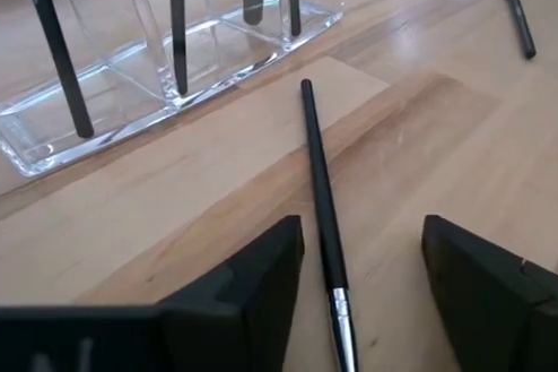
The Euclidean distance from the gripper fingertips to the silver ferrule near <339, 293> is 22 mm.
